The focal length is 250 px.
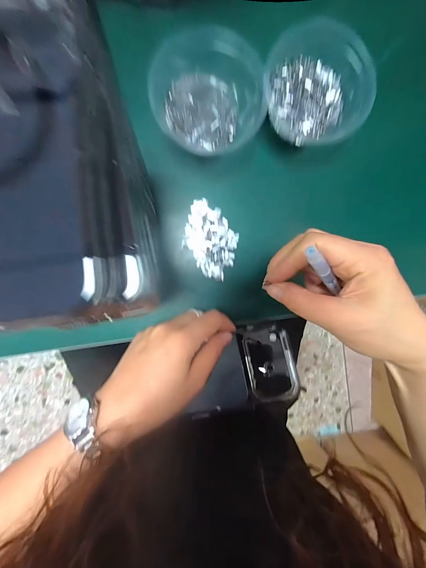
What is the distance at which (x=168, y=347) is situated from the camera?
0.21m

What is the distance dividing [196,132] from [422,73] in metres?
0.36

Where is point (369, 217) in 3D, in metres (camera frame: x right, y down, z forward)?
(0.293, -0.123, 0.471)

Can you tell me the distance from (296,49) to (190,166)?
162mm

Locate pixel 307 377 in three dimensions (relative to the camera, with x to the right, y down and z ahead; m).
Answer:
(0.422, 0.415, 1.125)

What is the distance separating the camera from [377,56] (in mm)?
378

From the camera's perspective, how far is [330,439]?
43.25 inches

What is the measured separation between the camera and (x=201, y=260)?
29.4 centimetres

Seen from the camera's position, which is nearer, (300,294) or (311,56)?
(300,294)

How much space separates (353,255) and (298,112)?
0.668ft

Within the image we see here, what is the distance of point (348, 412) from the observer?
45.33 inches

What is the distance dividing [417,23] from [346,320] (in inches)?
17.81

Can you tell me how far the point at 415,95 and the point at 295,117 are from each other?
251 millimetres

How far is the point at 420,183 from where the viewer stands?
39.6cm

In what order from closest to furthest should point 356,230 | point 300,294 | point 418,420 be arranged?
point 300,294 → point 418,420 → point 356,230

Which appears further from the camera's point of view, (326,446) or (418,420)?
(326,446)

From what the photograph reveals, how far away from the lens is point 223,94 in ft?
0.89

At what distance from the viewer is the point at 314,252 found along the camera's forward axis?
0.16 m

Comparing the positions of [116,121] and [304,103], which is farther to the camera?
[304,103]

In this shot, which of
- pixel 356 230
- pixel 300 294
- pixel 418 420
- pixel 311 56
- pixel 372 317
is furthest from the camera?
pixel 356 230

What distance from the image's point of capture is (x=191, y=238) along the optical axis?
29.2cm

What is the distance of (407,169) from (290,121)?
26.6 cm

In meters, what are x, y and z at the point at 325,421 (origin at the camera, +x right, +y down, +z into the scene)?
(0.511, 0.623, 1.142)
